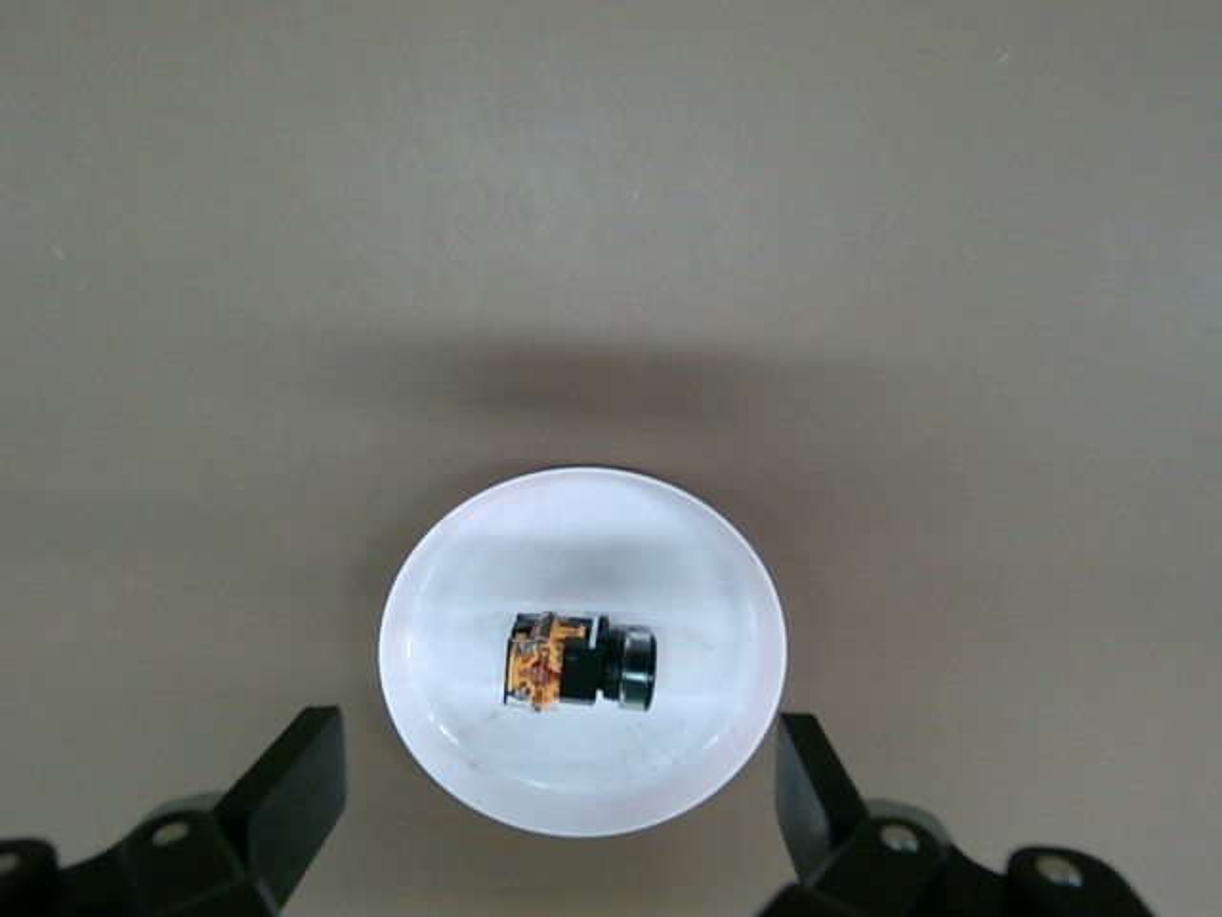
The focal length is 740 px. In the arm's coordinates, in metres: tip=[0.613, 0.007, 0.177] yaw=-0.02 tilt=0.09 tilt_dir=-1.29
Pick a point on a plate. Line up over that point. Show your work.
Plate: pixel (587, 543)
Going straight down, the gripper lands at: (576, 514)
Error right in the image ≈ 0.005 m
Error up in the image ≈ -0.015 m
Image right, in the arm's axes = (cos(yaw), sin(yaw)) = (cos(-0.02), sin(-0.02)) = (1.000, -0.020)
Image up, in the arm's axes = (-sin(yaw), cos(yaw)) = (0.020, 1.000)
Move = error right * image right + error up * image up = 0.005 * (1.000, -0.020) + (-0.015) * (0.020, 1.000) = (0.005, -0.015) m
New position = tip + move = (0.613, 0.007) + (0.005, -0.015) = (0.618, -0.008) m
Length of the move = sqrt(0.005^2 + (-0.015)^2) = 0.016 m
Lined up to begin with (within 0.02 m)? 0.016 < 0.02, so yes
